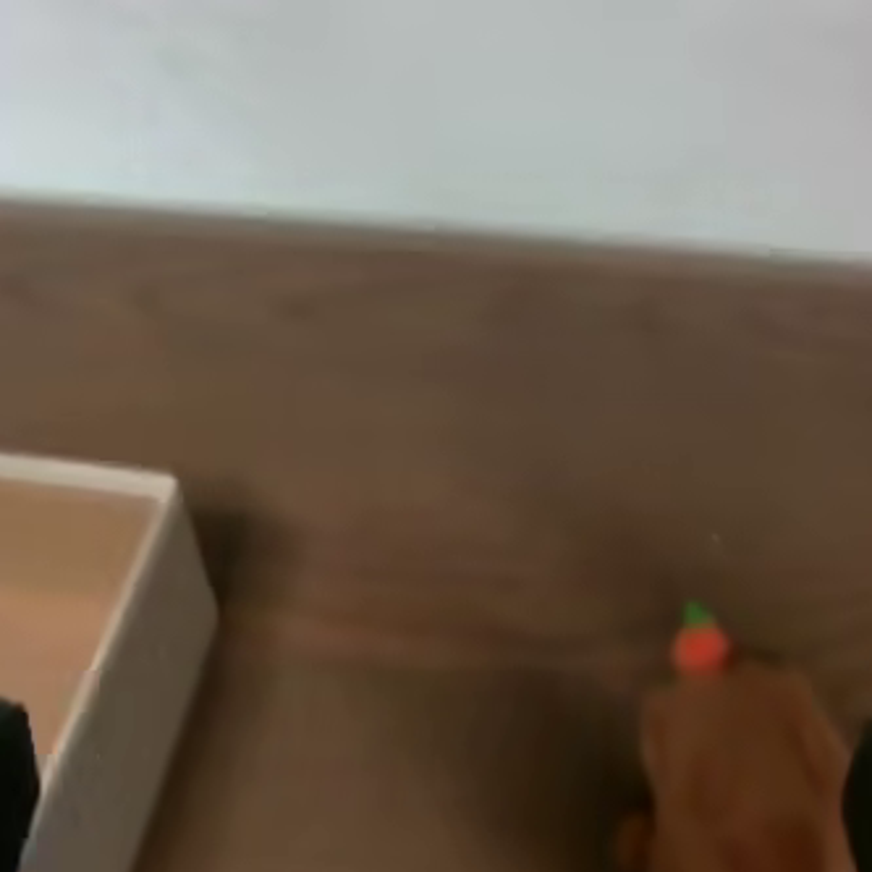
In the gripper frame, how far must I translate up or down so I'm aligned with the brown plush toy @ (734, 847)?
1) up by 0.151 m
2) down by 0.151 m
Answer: 2)
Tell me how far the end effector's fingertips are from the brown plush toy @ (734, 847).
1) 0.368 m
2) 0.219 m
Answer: 2)
